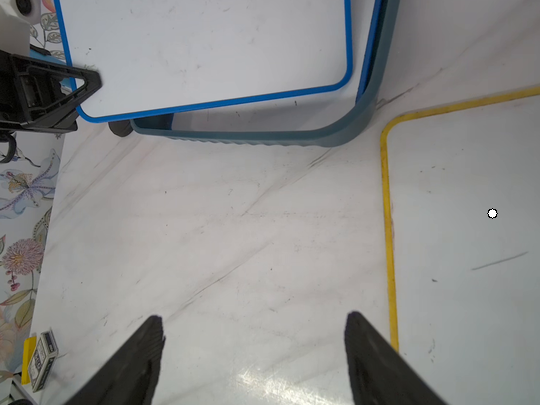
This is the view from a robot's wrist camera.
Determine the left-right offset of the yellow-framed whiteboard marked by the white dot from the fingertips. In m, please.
0.188 m to the right

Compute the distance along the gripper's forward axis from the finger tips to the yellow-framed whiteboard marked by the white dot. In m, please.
0.102 m

